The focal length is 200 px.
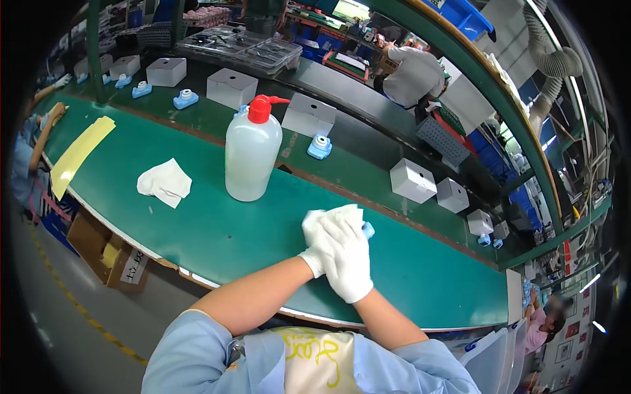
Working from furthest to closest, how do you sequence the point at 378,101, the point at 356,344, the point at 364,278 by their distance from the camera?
the point at 378,101 > the point at 364,278 > the point at 356,344

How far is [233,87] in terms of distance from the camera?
0.47 metres

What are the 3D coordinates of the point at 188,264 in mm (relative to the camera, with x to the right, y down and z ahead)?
(-250, 111, 315)

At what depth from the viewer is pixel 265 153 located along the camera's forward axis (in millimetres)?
323

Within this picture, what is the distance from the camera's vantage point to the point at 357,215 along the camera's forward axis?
369mm

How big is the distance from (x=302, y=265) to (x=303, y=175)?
0.814 feet

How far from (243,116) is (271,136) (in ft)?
0.20

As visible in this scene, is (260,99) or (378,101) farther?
(378,101)

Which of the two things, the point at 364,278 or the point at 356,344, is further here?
the point at 364,278

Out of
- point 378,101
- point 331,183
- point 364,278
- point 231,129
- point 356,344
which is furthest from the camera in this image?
point 378,101

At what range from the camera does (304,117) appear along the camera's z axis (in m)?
0.54

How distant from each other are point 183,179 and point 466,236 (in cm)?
105.7

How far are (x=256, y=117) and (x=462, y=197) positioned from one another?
831 millimetres

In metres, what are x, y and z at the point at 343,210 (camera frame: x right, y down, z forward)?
(0.045, 0.008, 0.368)

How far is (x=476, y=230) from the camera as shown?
30.56 inches

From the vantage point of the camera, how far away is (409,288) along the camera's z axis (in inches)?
18.93

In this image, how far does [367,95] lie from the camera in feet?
3.13

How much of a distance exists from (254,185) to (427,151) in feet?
2.70

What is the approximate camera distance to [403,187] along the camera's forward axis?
604 millimetres

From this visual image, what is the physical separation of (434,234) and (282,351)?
607mm

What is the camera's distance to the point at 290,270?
1.097 ft

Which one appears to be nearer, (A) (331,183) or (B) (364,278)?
(B) (364,278)

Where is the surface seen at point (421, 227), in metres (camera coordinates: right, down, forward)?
(0.334, 0.068, 0.597)
